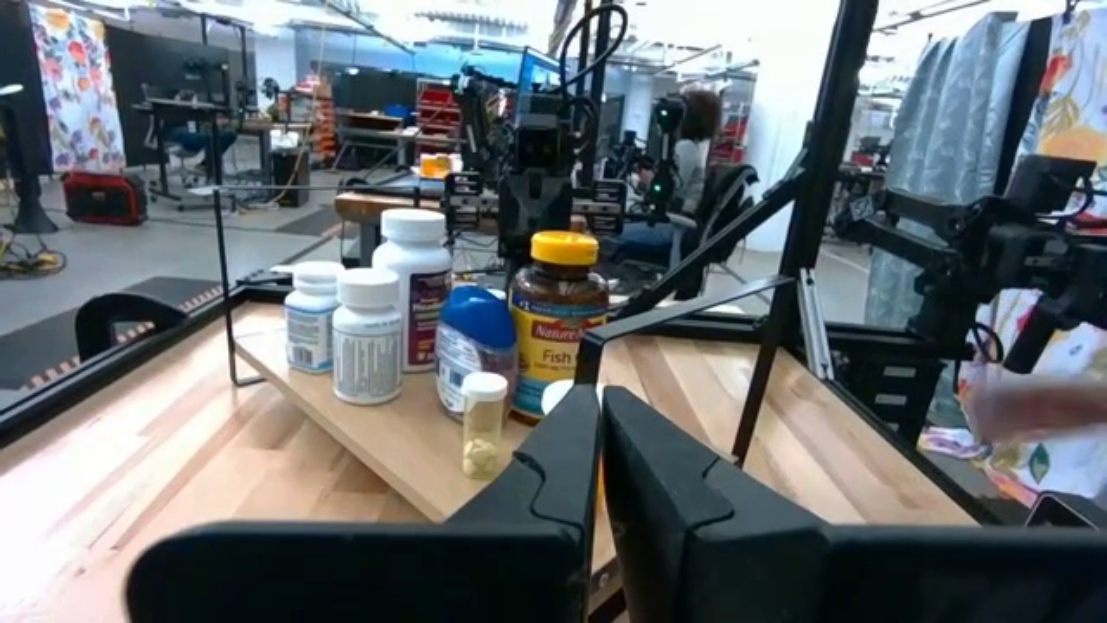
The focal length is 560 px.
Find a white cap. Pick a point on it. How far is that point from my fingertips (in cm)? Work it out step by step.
Where the fingertips would meet: at (609, 413), depth: about 11.0 cm
White cap: at (367, 284), depth: about 40.1 cm
Ahead = object depth - fingertip depth = 40.1 - 11.0 = 29.1 cm
Right of the fingertips: about -14.6 cm
Down from the fingertips: about -4.1 cm
Distance = sqrt(ahead^2 + right^2 + down^2) = sqrt(29.1^2 + (-14.6)^2 + (-4.1)^2) = 32.8 cm
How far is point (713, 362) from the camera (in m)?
0.70
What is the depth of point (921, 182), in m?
2.75
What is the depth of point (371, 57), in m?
4.72
